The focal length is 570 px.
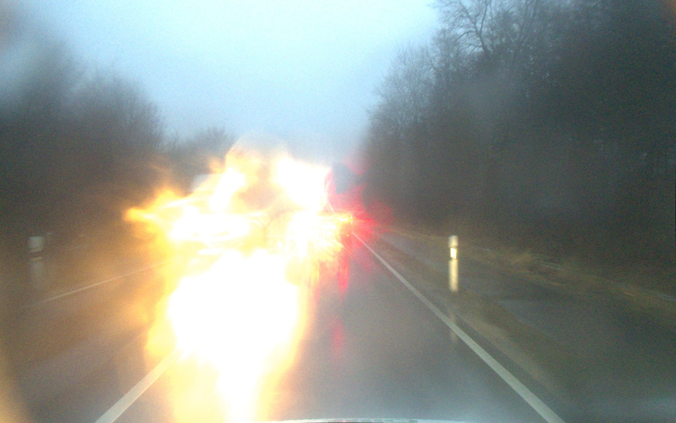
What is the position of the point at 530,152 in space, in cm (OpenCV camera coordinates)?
(937, -266, 2848)

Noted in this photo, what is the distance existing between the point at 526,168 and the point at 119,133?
1980 cm

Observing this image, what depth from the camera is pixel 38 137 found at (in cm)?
2106

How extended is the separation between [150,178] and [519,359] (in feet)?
113

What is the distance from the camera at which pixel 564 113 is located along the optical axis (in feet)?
78.5

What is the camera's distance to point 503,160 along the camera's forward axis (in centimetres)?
4050

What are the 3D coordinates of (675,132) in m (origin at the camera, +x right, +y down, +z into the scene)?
(9.90, -2.14, 16.96)

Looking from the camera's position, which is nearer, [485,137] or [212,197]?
[212,197]

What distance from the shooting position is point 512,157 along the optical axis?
40208 mm

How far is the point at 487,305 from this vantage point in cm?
924

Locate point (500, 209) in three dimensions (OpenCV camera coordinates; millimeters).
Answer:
(10744, 128, 38876)

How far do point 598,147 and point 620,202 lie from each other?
7.76ft

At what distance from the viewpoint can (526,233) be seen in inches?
1148

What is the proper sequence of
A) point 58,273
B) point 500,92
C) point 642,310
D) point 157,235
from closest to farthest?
point 642,310
point 58,273
point 157,235
point 500,92

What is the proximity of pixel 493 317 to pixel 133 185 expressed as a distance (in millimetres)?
32793

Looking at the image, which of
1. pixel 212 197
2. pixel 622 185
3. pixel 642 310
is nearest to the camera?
pixel 642 310

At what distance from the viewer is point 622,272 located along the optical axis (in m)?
19.7

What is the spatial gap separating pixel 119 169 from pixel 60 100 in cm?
353

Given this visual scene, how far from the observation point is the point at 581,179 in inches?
944

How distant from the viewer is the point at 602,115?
76.4ft

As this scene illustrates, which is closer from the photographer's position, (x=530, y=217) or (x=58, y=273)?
(x=58, y=273)

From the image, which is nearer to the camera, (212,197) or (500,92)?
(212,197)

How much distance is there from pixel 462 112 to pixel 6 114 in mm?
27864
